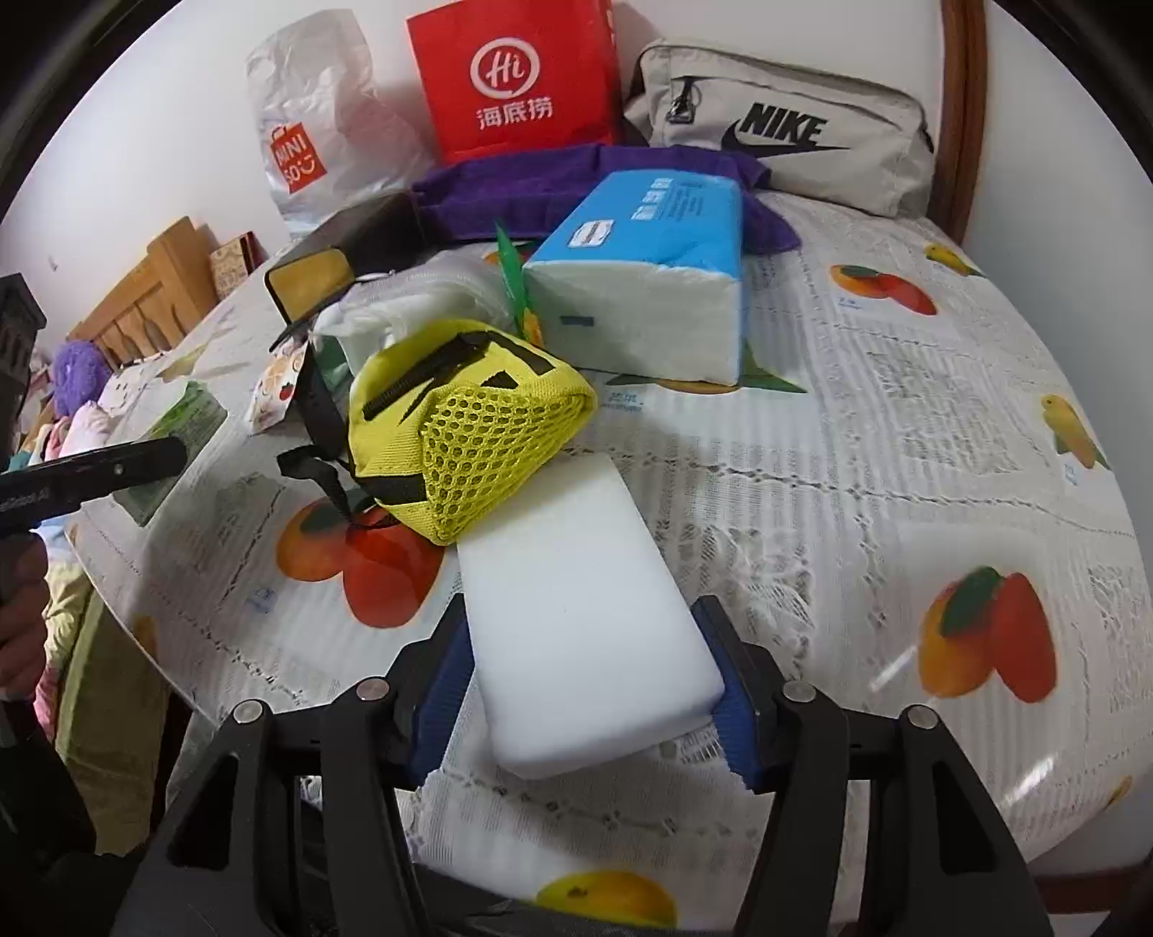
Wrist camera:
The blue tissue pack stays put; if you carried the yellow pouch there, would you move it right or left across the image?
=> right
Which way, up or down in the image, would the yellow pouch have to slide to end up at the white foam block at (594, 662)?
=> down
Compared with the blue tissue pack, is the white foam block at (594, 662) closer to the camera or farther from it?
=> closer
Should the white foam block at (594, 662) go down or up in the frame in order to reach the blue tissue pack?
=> up
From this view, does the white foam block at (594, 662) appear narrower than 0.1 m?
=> yes
